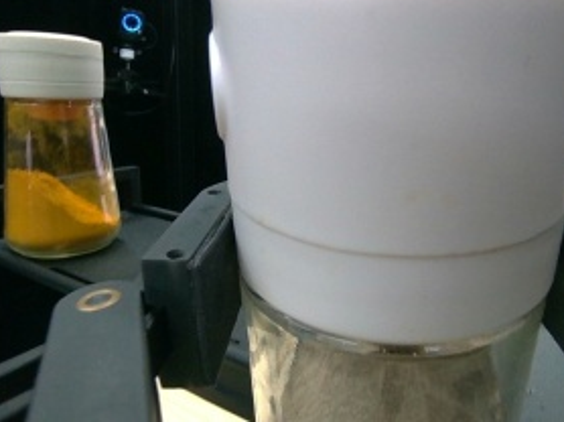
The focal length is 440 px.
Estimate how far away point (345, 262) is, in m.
0.065
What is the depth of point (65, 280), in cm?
21.4
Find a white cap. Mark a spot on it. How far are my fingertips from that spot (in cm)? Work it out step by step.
Where the fingertips would meet: at (377, 204), depth ≈ 11.2 cm
White cap: at (47, 63), depth ≈ 21.7 cm
Ahead = object depth - fingertip depth = 21.7 - 11.2 = 10.5 cm
Right of the fingertips ≈ -15.5 cm
Down from the fingertips ≈ -6.3 cm
Total distance = √(ahead² + right² + down²) = √(10.5² + (-15.5)² + (-6.3)²) = 19.8 cm
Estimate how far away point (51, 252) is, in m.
0.235
